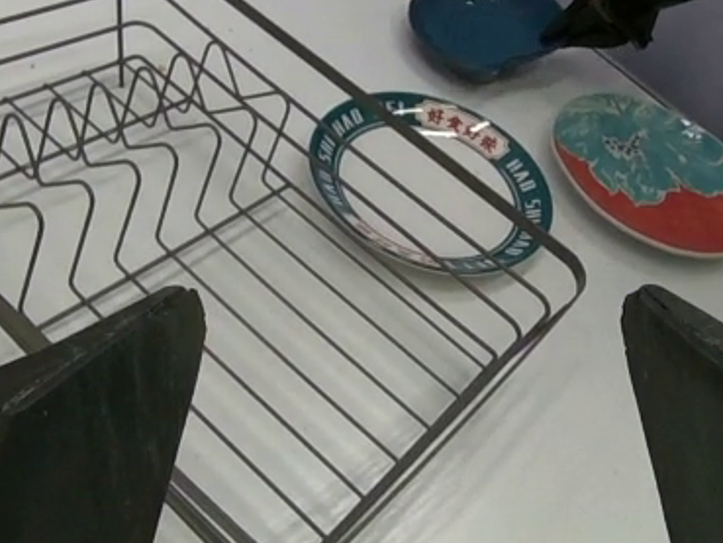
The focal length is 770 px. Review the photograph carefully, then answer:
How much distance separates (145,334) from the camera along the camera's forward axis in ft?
0.422

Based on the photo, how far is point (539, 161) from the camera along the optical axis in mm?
678

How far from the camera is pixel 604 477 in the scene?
487 millimetres

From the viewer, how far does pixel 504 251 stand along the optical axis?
0.582 m

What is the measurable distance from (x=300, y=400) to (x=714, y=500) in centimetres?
38.0

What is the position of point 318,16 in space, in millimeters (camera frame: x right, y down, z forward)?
(-41, -248, 736)

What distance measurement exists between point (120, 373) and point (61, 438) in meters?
0.017

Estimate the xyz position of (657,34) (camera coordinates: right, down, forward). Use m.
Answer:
(0.341, -0.273, 0.836)

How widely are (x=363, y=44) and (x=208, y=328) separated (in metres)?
0.360

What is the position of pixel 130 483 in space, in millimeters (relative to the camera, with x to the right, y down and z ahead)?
(-35, 32, 123)

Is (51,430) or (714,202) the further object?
(714,202)

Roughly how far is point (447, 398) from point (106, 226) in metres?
0.248

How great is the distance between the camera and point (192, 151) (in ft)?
1.897

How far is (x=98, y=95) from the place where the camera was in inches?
23.35

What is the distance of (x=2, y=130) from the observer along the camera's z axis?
1.761 ft

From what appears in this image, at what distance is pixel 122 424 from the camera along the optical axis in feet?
0.394

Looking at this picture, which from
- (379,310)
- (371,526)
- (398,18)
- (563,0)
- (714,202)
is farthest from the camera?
(563,0)

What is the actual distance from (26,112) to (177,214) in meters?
0.138

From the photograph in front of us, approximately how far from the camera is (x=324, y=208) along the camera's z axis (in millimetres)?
574

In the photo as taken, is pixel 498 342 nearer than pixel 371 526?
No

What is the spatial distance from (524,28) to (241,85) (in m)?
0.309

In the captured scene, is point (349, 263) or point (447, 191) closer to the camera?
point (349, 263)

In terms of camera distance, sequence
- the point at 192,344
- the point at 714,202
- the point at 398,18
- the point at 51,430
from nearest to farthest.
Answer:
the point at 51,430 < the point at 192,344 < the point at 714,202 < the point at 398,18
